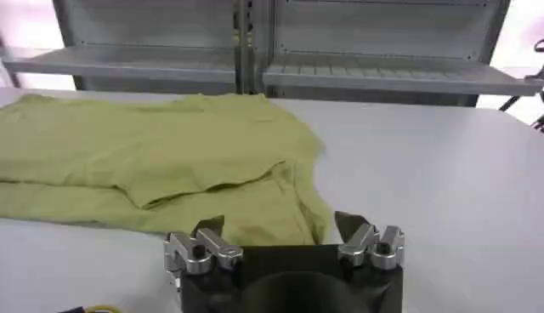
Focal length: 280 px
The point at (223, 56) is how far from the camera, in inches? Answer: It's roughly 46.7in from the lens.
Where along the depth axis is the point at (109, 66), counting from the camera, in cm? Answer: 102.5cm, roughly.
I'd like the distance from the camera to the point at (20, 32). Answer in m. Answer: 1.535m or so.
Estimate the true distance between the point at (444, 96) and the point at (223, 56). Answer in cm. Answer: It comes to 100.0cm.
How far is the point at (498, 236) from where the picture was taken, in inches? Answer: Its depth is about 9.6in.
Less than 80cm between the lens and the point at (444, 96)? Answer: no
